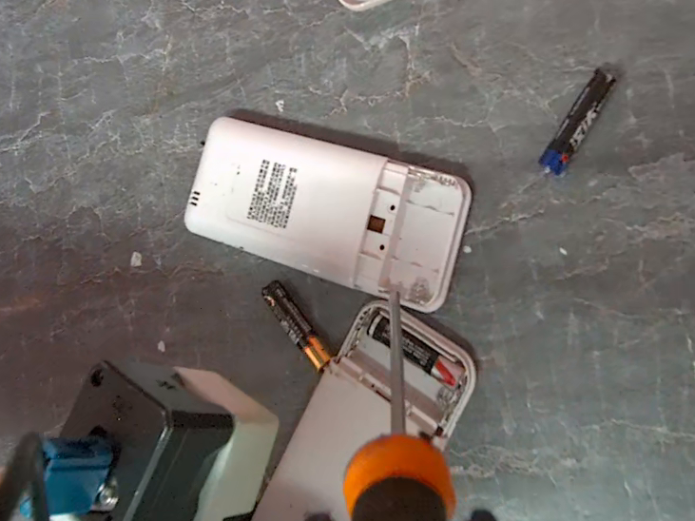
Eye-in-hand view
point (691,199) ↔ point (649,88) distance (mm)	44
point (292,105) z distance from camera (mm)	305
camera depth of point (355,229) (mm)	268
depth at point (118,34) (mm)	353
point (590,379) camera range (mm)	243
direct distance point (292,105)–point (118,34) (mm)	121
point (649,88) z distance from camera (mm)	240
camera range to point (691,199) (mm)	232
